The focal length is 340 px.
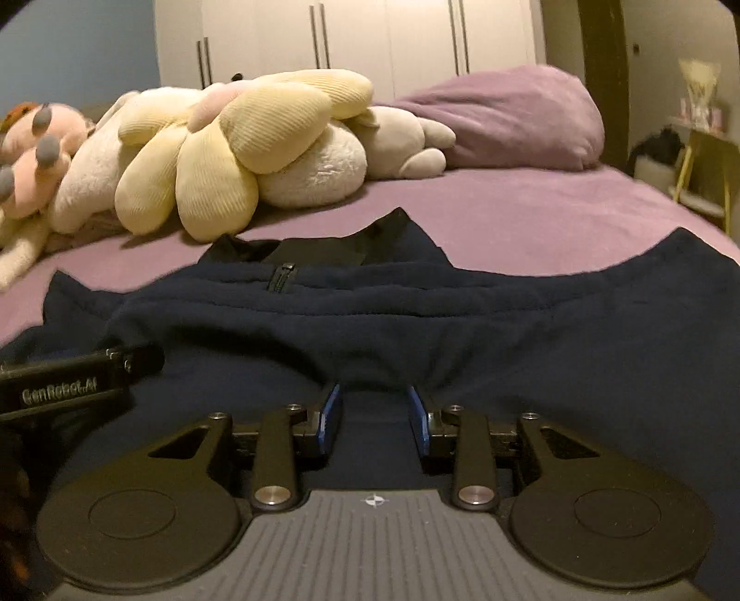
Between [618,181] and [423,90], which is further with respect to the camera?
[423,90]

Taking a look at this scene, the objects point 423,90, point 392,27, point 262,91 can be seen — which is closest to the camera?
point 262,91

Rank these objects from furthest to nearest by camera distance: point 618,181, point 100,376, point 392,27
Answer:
point 392,27
point 618,181
point 100,376

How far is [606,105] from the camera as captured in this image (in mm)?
2183

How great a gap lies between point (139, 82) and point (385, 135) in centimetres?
224.6

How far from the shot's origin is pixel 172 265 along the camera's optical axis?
1.299 ft

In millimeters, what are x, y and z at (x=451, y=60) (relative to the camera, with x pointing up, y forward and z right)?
(1408, 1516, 422)

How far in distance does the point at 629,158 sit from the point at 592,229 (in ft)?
7.15

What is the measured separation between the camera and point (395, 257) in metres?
0.20

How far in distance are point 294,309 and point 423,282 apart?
6.5cm

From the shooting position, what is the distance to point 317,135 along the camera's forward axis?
42.1 centimetres

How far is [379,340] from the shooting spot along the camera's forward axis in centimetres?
14.1

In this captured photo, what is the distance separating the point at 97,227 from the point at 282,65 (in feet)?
5.33

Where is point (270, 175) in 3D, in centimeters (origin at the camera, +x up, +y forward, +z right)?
(19.0, 43.9, -14.5)

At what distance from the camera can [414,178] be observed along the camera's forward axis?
22.20 inches

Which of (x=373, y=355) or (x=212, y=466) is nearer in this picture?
(x=212, y=466)

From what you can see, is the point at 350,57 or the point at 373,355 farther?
the point at 350,57

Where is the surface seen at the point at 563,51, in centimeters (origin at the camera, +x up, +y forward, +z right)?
(259.5, 229.4, 186.0)

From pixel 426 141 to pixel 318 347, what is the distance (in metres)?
0.56

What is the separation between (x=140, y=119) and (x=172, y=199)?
210 millimetres

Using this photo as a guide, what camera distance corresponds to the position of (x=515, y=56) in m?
1.43

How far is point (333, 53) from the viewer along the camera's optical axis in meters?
1.57

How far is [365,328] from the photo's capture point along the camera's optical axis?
0.14 m
